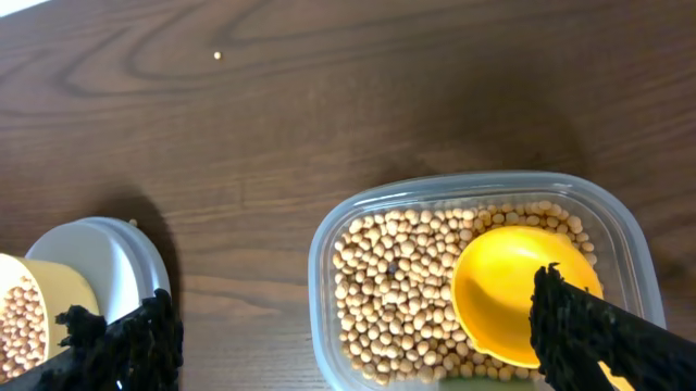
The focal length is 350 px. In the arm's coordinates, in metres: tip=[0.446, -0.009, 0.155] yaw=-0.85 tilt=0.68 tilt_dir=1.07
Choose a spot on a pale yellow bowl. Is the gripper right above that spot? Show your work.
Pale yellow bowl: at (63, 287)
Where the gripper would land: (397, 294)
Gap right in the image ≈ -0.230 m
Gap up in the image ≈ -0.001 m
Image right, in the arm's axes = (cos(yaw), sin(yaw)) = (cos(-0.85), sin(-0.85)) = (0.660, -0.751)
Image up, in the arm's axes = (-sin(yaw), cos(yaw)) = (0.751, 0.660)
Move = gap right × image right + gap up × image up = -0.230 × (0.660, -0.751) + (-0.001) × (0.751, 0.660) = (-0.153, 0.172) m
New position = tip + move = (0.446, -0.009) + (-0.153, 0.172) = (0.293, 0.163) m
Distance to move = √((-0.153)² + 0.172²) = 0.230 m
Lined up (within 0.02 m)? 0.230 ≥ 0.02, so no
